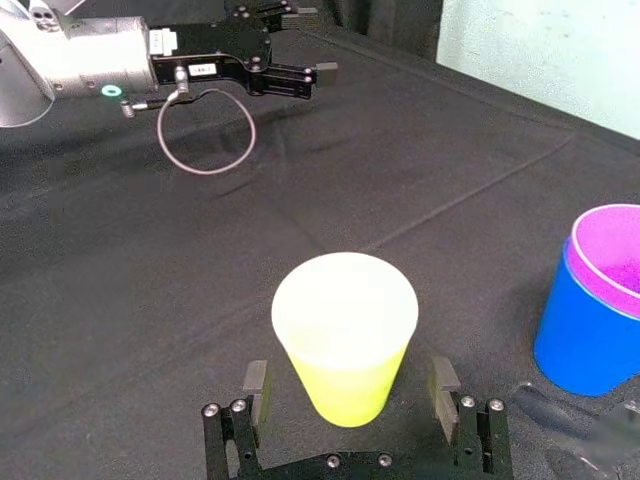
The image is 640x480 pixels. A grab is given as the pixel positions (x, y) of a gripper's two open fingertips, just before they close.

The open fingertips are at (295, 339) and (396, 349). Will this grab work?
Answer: No

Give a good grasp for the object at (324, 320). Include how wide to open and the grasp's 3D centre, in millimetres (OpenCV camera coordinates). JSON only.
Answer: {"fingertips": [[259, 345], [434, 337]], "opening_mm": 85, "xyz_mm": [11, 46, 192]}

